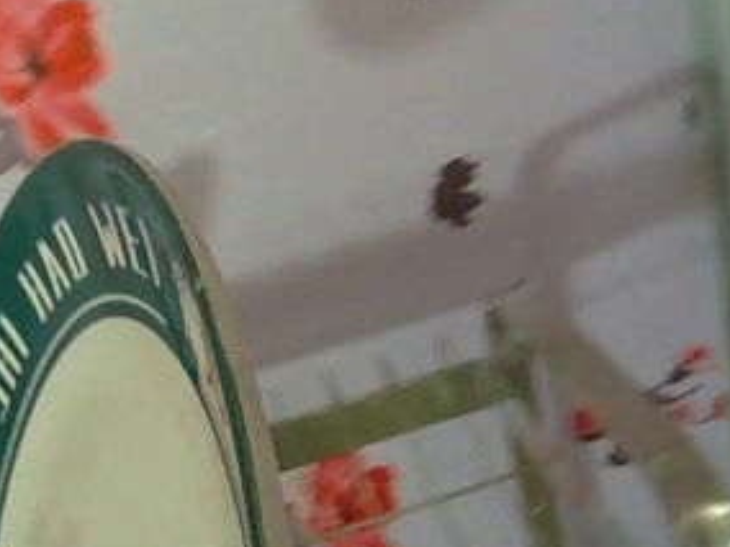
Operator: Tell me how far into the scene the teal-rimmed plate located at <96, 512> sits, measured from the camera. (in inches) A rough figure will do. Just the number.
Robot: 7
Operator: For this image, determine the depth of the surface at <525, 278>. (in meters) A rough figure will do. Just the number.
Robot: 0.62
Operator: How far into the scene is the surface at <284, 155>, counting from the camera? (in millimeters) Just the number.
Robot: 558
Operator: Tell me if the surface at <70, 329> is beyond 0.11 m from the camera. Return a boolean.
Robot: True
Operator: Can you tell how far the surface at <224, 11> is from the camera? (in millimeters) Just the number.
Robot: 523
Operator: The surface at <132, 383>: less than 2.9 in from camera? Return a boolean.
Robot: False
